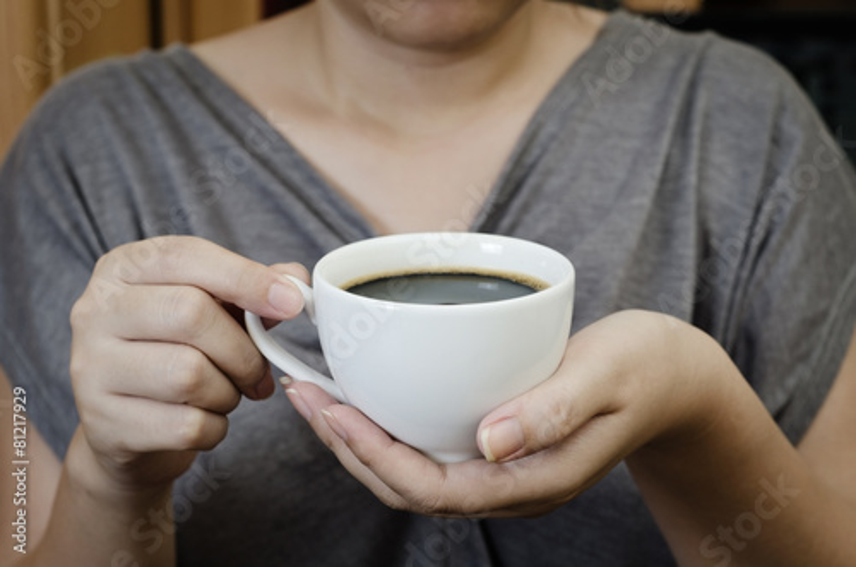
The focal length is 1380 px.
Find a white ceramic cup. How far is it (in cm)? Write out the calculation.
Location: (432, 340)
Edges: (264, 353), (569, 322)
Apparent size = sqrt((569 - 264)^2 + (353 - 322)^2) = 307 px
Actual size: about 11.2 cm
Distance from the camera = focal length * actual size / apparent size = 1380 * 11.2 / 307 = 50.3 cm
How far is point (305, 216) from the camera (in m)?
0.726
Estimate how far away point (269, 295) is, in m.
0.528
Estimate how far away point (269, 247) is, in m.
0.728
